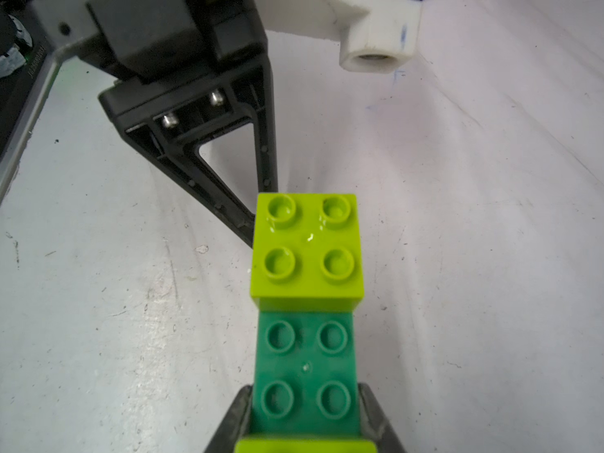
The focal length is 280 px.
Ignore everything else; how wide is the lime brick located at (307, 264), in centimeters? 3.1 cm
